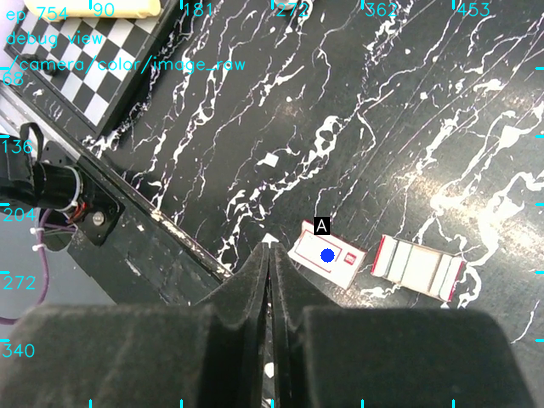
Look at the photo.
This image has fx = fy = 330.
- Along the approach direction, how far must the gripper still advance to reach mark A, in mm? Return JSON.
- {"estimate_mm": 91}
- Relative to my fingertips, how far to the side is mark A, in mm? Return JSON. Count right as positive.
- {"right_mm": 54}
